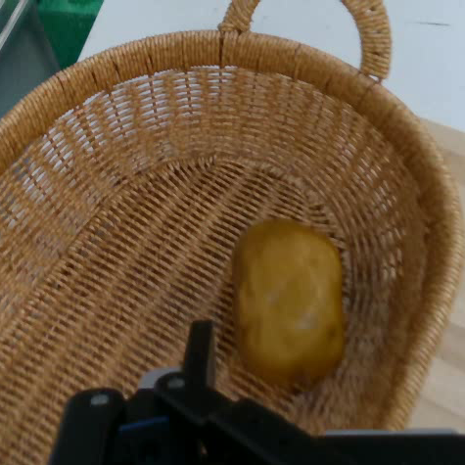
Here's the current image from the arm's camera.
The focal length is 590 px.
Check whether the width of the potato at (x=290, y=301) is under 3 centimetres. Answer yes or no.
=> No
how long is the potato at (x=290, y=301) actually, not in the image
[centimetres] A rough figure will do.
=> 9
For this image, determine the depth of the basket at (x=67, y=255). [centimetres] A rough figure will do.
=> 37
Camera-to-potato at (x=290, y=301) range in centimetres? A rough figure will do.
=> 29
